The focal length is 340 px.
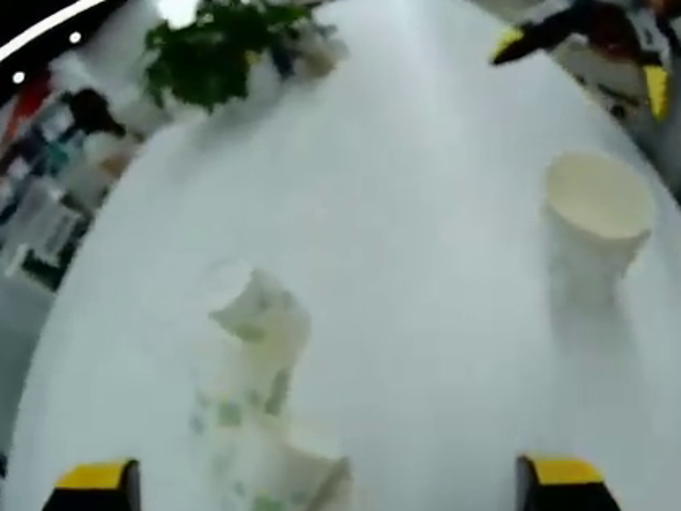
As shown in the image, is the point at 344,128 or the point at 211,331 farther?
the point at 344,128

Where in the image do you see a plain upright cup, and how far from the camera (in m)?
[597,208], 0.155 m

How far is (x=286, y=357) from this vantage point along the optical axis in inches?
11.01

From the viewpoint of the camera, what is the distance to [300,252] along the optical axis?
0.37m

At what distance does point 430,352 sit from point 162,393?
11.46 inches

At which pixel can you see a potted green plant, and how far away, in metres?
[211, 52], 0.533 metres

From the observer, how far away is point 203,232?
0.48 m

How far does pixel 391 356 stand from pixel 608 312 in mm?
178

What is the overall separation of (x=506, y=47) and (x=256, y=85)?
1.824ft

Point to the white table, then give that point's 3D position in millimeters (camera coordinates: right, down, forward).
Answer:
(414, 159), at (86, -113, 388)

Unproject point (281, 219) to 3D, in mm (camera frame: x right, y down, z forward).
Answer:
(-71, -44, 417)

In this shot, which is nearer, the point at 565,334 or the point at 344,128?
the point at 565,334

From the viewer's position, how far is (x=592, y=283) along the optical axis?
0.17m

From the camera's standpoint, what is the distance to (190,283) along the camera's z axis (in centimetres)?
42.2

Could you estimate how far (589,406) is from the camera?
17.1 centimetres

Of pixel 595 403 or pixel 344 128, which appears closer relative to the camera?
pixel 595 403

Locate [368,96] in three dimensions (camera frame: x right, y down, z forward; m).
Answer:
(0.050, -0.269, 0.537)

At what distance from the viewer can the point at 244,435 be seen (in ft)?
0.60

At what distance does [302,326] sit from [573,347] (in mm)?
220

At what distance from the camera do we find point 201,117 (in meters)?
0.91
